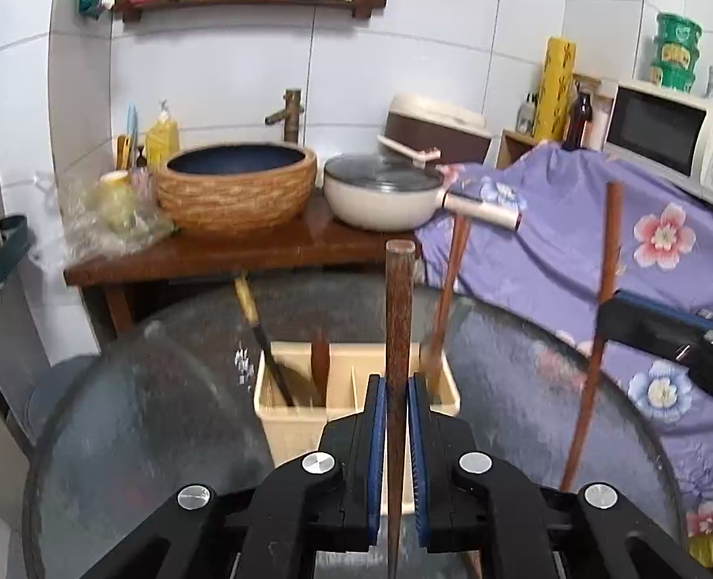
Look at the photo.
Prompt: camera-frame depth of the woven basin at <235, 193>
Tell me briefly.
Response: I'd estimate 750 mm.

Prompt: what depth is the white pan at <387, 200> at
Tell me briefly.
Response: It's roughly 829 mm from the lens.

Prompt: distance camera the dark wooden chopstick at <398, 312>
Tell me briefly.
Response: The dark wooden chopstick at <398, 312> sits about 112 mm away.

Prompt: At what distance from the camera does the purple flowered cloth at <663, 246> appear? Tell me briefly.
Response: I'd estimate 710 mm.

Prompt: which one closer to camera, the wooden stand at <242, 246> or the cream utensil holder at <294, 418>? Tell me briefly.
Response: The cream utensil holder is in front.

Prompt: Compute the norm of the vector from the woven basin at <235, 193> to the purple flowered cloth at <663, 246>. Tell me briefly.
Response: Looks like 925 mm.

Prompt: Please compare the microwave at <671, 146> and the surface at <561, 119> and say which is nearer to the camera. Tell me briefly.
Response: The microwave at <671, 146> is closer.

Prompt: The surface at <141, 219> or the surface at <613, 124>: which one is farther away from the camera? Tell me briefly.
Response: I'd go with the surface at <613, 124>.

